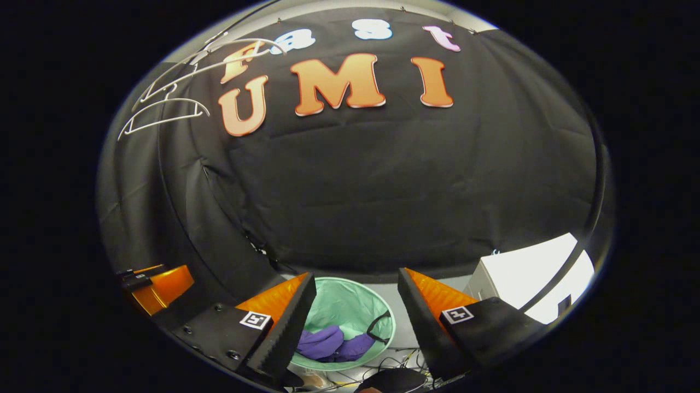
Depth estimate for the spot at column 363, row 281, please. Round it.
1.05 m

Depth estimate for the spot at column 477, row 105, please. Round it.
0.52 m

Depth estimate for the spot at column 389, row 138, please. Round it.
0.65 m

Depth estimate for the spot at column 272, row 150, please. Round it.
0.71 m

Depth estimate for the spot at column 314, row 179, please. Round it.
0.76 m

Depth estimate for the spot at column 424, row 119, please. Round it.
0.60 m

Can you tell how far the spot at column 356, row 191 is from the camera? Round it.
0.77 m

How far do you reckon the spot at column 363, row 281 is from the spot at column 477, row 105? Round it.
1.32 m

